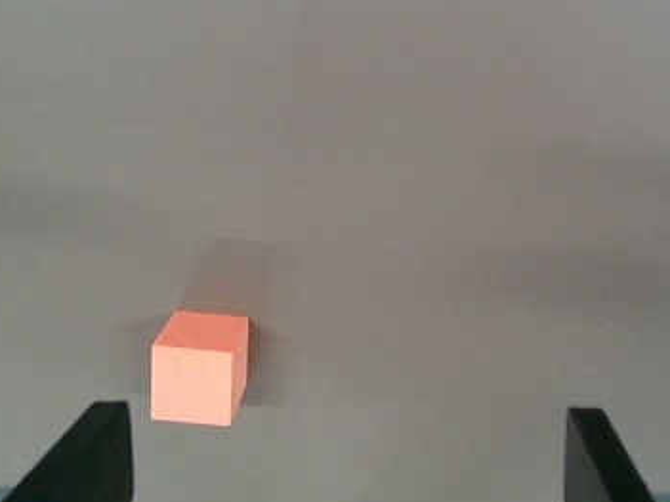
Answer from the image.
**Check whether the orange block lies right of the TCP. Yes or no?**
no

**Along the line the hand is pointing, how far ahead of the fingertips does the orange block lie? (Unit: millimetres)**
372 mm

